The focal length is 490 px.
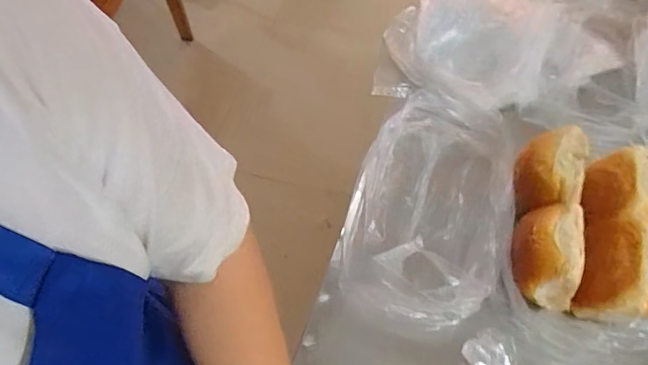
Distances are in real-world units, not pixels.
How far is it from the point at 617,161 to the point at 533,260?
0.631 feet

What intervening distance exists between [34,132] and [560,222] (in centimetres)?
55.6

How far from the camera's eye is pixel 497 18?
36.53 inches

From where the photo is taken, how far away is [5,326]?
189 mm

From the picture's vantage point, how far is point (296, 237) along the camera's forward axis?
5.301 ft

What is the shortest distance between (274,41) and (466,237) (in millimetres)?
1667

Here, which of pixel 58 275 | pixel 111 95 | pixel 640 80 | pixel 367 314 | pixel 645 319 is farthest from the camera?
pixel 640 80

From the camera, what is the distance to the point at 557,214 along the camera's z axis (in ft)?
1.965

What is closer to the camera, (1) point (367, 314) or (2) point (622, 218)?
(2) point (622, 218)

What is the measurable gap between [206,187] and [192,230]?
3.1cm

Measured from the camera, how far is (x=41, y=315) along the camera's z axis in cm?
20.1

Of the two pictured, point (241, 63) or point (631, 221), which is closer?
point (631, 221)

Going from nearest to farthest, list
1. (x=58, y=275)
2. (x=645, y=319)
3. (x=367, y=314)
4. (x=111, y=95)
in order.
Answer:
(x=58, y=275) → (x=111, y=95) → (x=645, y=319) → (x=367, y=314)

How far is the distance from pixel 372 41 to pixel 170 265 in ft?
5.709

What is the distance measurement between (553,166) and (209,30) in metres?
1.857

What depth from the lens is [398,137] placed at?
0.776 meters

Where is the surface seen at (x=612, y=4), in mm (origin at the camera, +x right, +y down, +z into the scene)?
(510, -315, 888)

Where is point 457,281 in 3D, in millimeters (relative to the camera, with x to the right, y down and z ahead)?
(154, 114, 564)

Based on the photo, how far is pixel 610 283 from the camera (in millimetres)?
583

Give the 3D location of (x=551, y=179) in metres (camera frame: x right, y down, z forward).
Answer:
(0.286, -0.003, 0.623)

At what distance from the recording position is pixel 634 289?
0.561m

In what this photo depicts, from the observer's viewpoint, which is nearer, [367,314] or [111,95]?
[111,95]

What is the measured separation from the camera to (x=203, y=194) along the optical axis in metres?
0.339
